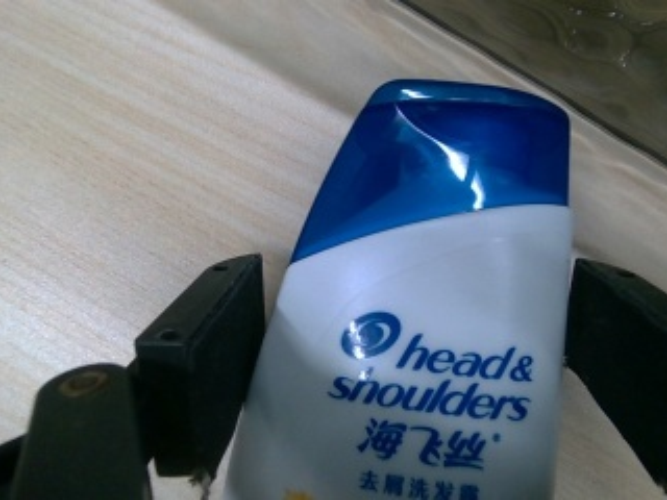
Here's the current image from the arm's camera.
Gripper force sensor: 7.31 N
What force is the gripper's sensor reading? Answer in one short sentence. The gripper force sensor reads 7.31 N.
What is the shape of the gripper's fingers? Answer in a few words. Chunky and block-like
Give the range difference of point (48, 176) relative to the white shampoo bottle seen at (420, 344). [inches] 2.0 inches.
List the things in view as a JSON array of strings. ["shampoo bottle", "gripper fingers", "wood-grain surface"]
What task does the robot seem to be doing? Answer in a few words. Grasping a shampoo bottle
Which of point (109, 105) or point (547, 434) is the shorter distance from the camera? Point (547, 434).
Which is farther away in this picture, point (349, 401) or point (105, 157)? Point (105, 157).
